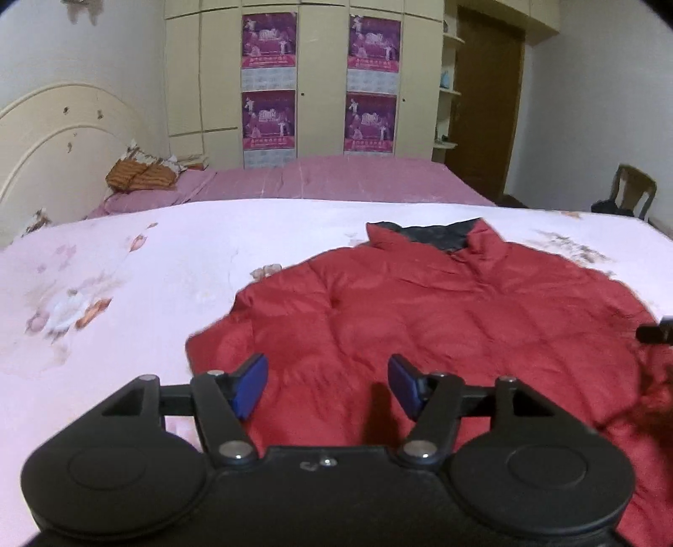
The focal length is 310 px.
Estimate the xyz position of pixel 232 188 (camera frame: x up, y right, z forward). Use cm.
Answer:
(42.9, -44.0, 136.9)

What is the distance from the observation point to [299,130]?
196.4 cm

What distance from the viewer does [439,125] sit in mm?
2348

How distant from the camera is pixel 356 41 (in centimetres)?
163.2

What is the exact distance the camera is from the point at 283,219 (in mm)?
382

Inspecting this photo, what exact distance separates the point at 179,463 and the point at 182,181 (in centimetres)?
160.4

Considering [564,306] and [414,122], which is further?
[414,122]

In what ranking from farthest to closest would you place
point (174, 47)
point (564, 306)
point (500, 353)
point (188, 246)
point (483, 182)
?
point (483, 182)
point (174, 47)
point (188, 246)
point (564, 306)
point (500, 353)

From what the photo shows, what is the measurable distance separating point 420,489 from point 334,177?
1.481 metres

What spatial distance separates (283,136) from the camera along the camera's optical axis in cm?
197.7

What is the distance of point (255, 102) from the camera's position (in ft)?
5.934

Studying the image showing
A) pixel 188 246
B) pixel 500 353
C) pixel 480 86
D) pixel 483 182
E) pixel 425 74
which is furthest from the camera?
pixel 483 182

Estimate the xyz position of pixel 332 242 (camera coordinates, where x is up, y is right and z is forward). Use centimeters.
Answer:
(4.2, 0.5, 34.1)

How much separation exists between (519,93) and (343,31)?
72.57 inches

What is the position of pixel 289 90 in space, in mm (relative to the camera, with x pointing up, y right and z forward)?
(1256, -254, 1794)

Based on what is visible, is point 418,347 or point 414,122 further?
point 414,122

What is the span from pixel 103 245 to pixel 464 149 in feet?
9.537

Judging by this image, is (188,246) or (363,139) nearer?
(188,246)

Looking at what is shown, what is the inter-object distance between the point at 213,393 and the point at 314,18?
2.230 m

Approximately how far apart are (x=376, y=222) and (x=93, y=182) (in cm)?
127.4

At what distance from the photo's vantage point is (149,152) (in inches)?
60.30

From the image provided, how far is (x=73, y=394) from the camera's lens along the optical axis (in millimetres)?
154

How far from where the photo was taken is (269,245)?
12.98 inches
